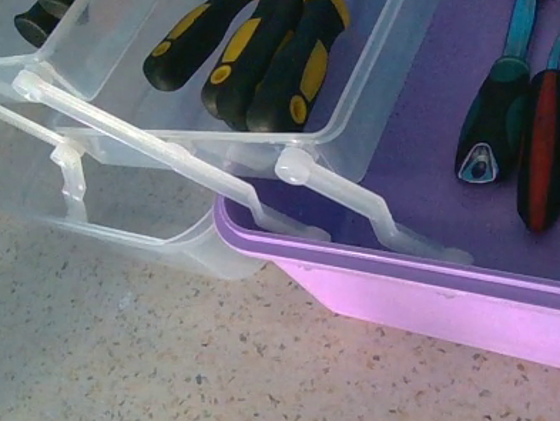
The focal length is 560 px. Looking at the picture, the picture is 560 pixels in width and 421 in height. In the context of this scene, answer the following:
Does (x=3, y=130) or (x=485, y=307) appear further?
(x=3, y=130)

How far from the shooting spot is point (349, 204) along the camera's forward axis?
14.8cm

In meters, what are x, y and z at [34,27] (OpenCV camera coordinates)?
(-0.086, -0.064, 0.208)

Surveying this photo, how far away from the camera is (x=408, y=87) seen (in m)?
0.272

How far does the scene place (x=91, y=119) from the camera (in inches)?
6.86

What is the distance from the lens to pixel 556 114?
202 millimetres

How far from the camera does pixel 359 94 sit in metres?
0.147

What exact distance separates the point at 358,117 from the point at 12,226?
1.028 ft

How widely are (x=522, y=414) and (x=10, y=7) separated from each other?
0.238 m

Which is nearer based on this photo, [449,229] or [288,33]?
[288,33]

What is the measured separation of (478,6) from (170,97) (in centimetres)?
16.1

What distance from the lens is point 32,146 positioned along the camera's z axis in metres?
0.435

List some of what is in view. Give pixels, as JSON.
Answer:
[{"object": "clear lid", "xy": [137, 102]}]

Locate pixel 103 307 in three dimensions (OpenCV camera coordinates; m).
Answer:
(-0.093, 0.052, 0.298)

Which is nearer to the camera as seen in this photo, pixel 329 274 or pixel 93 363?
pixel 329 274

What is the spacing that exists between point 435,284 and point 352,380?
0.281 feet

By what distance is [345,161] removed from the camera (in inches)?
5.99

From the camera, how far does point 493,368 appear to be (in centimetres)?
18.4
